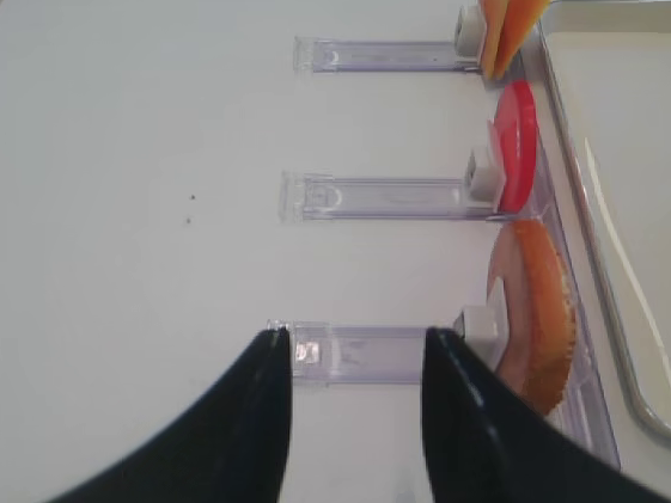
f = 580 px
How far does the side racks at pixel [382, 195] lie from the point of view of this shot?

40.0 centimetres

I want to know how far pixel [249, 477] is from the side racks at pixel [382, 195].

32.7 centimetres

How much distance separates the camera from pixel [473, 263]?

36.9 centimetres

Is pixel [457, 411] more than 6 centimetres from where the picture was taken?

yes

